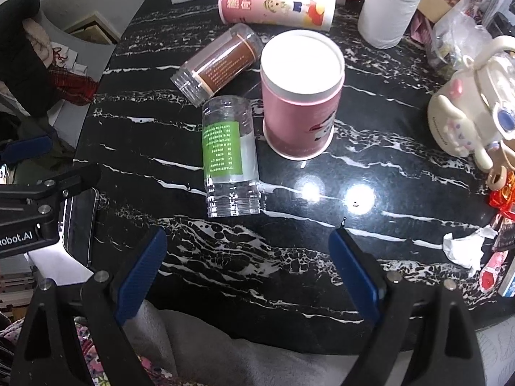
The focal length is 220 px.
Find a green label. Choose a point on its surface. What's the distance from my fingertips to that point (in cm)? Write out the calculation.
Where the fingertips would meet: at (248, 228), depth ≈ 12.9 cm
Green label: at (229, 159), depth ≈ 21.8 cm
Ahead = object depth - fingertip depth = 21.8 - 12.9 = 8.9 cm
Right of the fingertips ≈ -1.9 cm
Down from the fingertips ≈ -4.3 cm
Straight-line distance = √(ahead² + right² + down²) = √(8.9² + (-1.9)² + (-4.3)²) = 10.1 cm
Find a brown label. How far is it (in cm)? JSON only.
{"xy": [220, 67], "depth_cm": 25.1}
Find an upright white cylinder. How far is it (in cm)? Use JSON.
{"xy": [390, 4], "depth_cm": 18.2}
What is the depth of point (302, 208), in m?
0.252
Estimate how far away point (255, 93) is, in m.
0.290
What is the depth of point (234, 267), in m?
0.254
